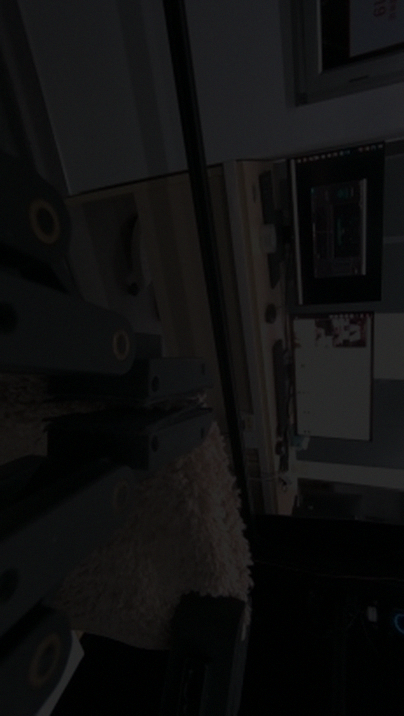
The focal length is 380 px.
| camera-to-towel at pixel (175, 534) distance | 139 mm |
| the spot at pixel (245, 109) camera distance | 1084 mm |
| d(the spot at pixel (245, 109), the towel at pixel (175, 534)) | 1230 mm |
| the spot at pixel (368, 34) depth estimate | 929 mm |
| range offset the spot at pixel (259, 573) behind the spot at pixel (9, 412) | 1325 mm |
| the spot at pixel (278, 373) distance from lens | 1634 mm |
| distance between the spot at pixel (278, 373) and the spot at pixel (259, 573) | 782 mm |
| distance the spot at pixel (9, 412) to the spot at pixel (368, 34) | 1246 mm |
